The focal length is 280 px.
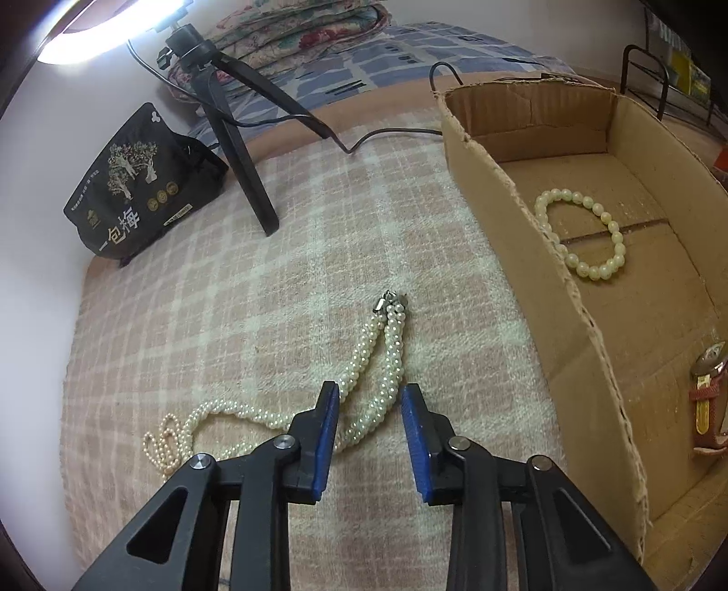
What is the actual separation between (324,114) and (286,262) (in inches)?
9.09

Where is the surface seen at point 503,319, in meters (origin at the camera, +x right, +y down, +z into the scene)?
(0.065, 0.002, 0.122)

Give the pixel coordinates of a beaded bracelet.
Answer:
(586, 272)

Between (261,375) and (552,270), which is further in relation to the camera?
(261,375)

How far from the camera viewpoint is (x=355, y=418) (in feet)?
0.406

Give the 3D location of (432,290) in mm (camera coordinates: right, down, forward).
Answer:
(34, -13, 139)

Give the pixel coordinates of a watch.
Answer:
[708,386]

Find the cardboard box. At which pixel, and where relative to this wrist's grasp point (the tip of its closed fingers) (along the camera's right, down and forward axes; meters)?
(501,191), offset (0.047, -0.081, -0.045)

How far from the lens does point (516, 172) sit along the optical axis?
15.1 cm

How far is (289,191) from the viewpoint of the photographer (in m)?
0.216

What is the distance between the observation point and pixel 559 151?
0.144 meters

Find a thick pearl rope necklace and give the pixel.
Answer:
(393, 350)

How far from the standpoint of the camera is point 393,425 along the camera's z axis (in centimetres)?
11.8

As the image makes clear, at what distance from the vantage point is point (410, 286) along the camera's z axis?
14.4cm

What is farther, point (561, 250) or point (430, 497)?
point (561, 250)

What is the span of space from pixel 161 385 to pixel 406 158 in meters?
0.262

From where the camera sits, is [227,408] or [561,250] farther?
[227,408]

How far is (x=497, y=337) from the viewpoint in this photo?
119 millimetres

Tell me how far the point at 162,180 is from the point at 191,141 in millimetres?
54

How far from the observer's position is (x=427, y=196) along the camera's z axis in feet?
0.554

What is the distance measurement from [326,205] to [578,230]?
0.554 feet

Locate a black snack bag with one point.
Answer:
[136, 182]
